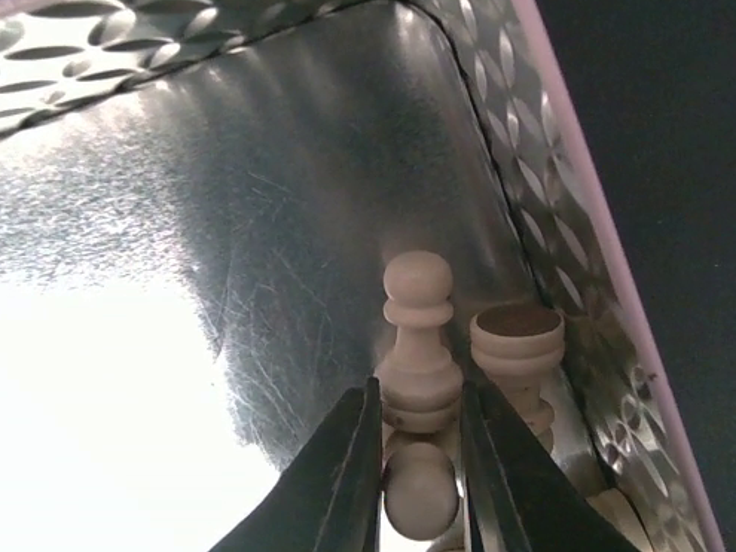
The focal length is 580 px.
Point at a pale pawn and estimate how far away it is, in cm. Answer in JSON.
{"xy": [420, 375], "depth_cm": 9.3}
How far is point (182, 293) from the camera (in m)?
0.106
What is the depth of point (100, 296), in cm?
10.5
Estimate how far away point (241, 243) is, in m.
0.106
